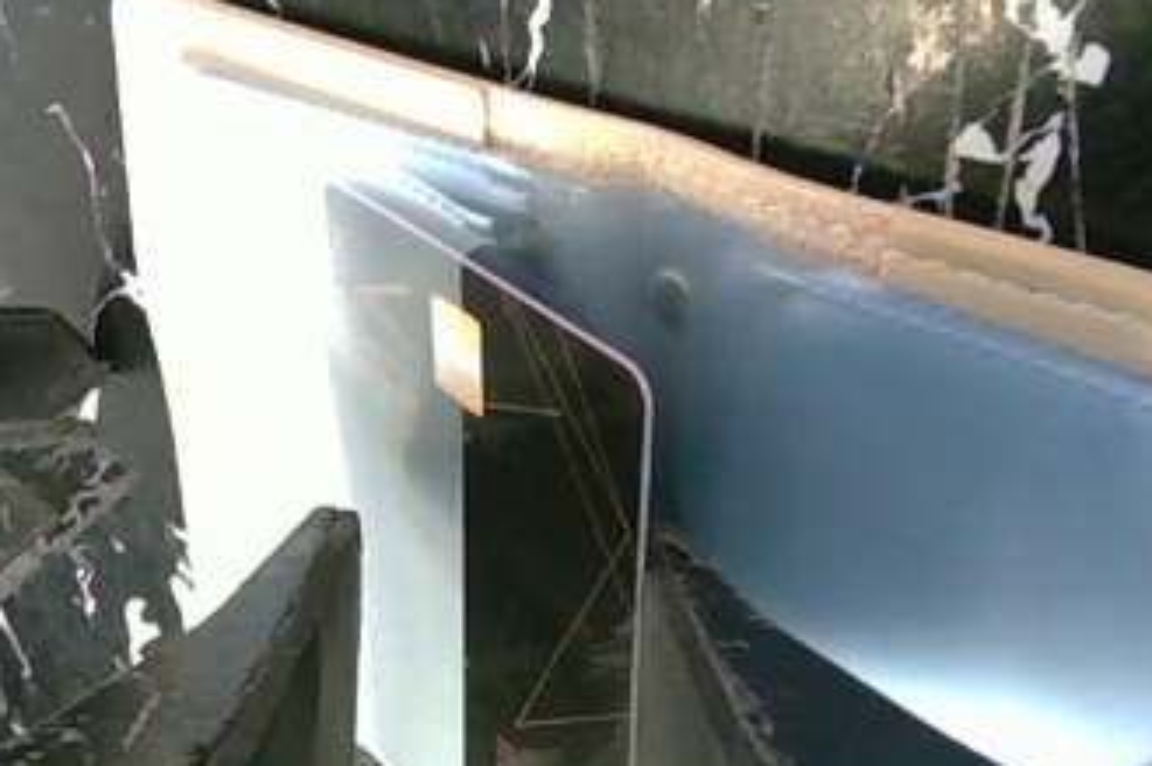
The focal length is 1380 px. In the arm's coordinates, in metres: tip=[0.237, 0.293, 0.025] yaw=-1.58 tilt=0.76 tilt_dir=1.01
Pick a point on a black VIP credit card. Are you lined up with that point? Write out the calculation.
Black VIP credit card: at (540, 410)
Spot straight below the gripper: (520, 534)
Error right in the picture ≈ 0.003 m
Error up in the picture ≈ 0.016 m
Picture right, in the arm's axes = (cos(yaw), sin(yaw)) = (cos(-1.58), sin(-1.58)) = (-0.009, -1.000)
Picture up, in the arm's axes = (-sin(yaw), cos(yaw)) = (1.000, -0.009)
Move = error right · picture right + error up · picture up = 0.003 · (-0.009, -1.000) + 0.016 · (1.000, -0.009) = (0.016, -0.003) m
Goal = tip + move = (0.237, 0.293) + (0.016, -0.003) = (0.253, 0.290) m
Distance to move = √(0.016² + (-0.003)²) = 0.016 m
Lined up (within 0.02 m)? 0.016 < 0.02, so yes
